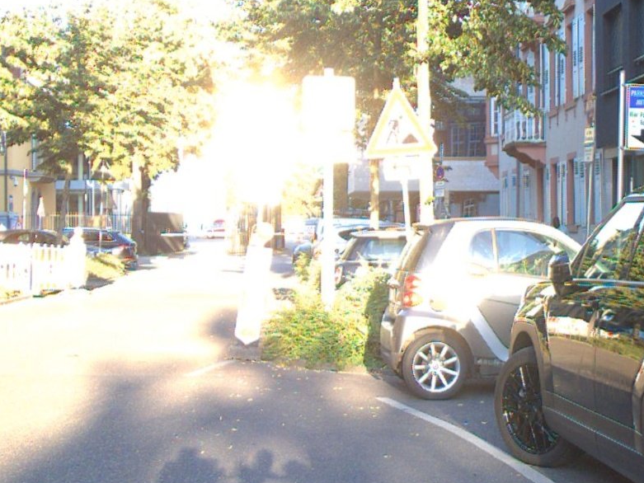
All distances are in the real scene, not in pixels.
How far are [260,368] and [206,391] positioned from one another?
2.08 meters

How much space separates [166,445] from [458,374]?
3.41 meters

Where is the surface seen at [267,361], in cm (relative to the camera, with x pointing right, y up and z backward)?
(-63, -132, -1555)

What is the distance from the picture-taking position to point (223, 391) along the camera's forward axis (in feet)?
39.7

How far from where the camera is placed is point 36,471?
825 cm

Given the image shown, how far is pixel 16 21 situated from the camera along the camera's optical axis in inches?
1041

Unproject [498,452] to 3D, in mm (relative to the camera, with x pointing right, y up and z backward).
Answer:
(1174, -1334, -8809)

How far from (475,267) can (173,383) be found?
3.15 meters

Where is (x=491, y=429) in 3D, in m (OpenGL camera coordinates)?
(1.24, -1.31, -9.70)

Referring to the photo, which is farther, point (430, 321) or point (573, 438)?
point (430, 321)

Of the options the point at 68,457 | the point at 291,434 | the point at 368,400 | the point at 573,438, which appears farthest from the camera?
the point at 368,400

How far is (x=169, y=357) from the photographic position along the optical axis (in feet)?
52.1

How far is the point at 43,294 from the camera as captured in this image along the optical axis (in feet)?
100

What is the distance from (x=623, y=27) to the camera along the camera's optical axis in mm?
27397

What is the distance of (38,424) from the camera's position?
33.0 feet

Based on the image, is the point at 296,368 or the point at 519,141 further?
the point at 519,141

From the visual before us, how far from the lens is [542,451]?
8.23 metres

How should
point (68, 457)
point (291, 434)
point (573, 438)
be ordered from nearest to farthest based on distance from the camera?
point (573, 438)
point (68, 457)
point (291, 434)

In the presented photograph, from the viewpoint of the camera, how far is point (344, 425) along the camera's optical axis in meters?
9.91

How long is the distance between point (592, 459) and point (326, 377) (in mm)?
5281

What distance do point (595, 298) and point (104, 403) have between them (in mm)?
5348

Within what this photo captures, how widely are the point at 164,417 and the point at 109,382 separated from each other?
2698 millimetres

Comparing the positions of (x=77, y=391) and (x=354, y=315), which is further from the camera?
(x=354, y=315)
